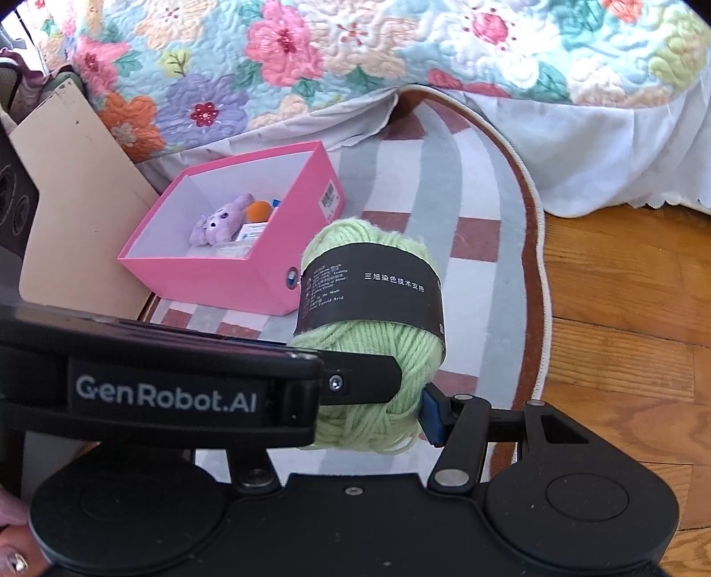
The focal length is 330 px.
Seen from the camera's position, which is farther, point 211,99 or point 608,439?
point 211,99

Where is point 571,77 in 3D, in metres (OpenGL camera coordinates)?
(0.215, 0.227, -0.212)

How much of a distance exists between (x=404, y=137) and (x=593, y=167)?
0.926ft

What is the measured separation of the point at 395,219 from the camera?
421 mm

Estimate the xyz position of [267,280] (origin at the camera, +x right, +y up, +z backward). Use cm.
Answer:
(-8.6, 2.8, -32.4)

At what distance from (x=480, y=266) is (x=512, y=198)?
0.345ft

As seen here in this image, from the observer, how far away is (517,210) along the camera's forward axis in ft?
1.175

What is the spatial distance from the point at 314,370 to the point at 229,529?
35 mm

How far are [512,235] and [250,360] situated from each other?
377 millimetres

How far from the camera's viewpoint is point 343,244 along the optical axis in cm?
14.4

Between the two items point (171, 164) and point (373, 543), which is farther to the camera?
point (171, 164)

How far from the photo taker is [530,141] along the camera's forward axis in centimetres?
30.8

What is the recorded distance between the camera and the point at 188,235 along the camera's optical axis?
20.57 inches

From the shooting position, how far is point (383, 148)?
1.515ft

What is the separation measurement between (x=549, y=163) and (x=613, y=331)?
208mm

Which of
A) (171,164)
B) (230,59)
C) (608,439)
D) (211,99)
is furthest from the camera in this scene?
(171,164)

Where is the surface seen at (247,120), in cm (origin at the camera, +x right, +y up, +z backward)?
(-17.3, 30.6, -45.9)

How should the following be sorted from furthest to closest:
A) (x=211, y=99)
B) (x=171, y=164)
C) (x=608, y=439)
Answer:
(x=171, y=164) → (x=211, y=99) → (x=608, y=439)

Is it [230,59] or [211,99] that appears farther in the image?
[211,99]

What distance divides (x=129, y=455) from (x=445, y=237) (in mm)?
383

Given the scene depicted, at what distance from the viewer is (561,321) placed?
0.957ft

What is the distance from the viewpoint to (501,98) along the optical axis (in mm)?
290

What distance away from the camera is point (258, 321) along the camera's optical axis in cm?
39.6
